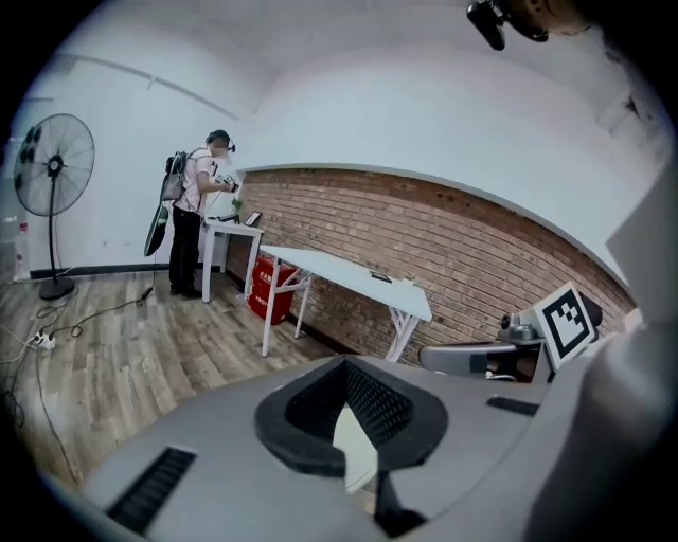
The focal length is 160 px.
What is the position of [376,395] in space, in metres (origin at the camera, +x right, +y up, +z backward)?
(0.019, -0.065, -0.071)

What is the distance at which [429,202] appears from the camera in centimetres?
91.1

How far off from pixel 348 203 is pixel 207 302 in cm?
156.4

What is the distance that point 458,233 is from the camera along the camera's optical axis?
2.782 feet

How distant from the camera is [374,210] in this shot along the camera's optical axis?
107.3cm

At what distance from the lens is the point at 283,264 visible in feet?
4.627

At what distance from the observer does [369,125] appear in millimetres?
890

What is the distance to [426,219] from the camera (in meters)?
0.928

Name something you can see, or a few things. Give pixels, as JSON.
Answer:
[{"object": "fan", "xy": [48, 170]}, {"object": "person", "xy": [196, 202]}]

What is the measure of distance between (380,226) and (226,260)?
83.13 inches

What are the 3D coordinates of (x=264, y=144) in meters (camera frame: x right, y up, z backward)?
(-0.844, 1.412, -1.365)

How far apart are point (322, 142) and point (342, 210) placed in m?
0.596

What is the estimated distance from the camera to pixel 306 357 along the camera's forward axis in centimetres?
109.0

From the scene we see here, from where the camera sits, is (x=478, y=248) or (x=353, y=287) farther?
(x=478, y=248)

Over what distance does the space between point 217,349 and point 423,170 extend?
5.629ft

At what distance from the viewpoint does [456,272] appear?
0.865 metres

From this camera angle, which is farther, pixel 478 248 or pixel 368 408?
pixel 478 248

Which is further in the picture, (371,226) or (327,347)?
(327,347)
